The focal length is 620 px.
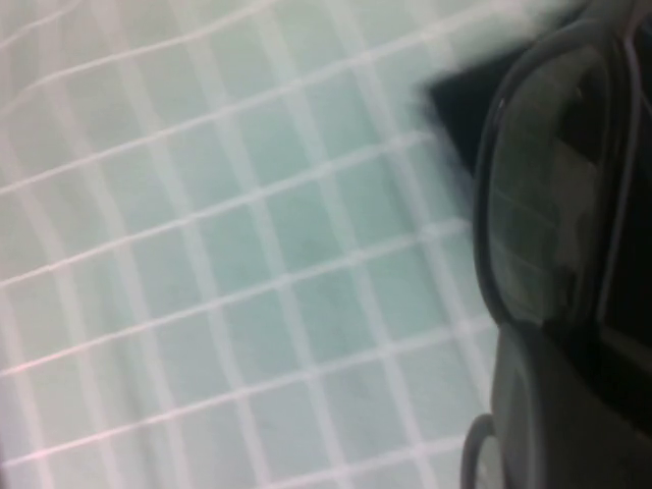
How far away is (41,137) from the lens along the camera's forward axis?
0.379 meters

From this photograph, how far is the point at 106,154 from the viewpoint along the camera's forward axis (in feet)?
1.208

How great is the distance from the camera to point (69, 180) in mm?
369

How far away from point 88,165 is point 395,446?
238 millimetres

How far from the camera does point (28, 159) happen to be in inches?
14.87

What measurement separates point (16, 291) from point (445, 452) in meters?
0.257

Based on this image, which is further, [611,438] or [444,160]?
[444,160]

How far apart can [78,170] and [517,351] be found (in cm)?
32.2

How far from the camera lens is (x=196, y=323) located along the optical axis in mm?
338

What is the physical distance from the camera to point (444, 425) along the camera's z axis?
0.305m

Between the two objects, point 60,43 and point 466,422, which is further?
point 60,43

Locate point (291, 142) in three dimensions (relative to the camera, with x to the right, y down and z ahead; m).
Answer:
(-0.018, -0.065, 0.347)

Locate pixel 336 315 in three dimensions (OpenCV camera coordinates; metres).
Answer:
(0.007, 0.030, 0.325)

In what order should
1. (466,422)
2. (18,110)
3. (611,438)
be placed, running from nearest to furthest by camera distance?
1. (611,438)
2. (466,422)
3. (18,110)

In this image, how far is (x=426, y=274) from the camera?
0.319 m

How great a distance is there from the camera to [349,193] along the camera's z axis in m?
0.336

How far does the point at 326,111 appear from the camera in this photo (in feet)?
1.143

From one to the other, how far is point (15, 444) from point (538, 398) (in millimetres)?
342

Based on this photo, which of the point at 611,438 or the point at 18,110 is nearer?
the point at 611,438

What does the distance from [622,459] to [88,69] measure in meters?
0.386

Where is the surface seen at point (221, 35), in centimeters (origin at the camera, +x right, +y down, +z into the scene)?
(-6.0, -13.1, 36.7)

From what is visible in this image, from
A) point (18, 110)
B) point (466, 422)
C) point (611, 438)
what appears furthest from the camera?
point (18, 110)
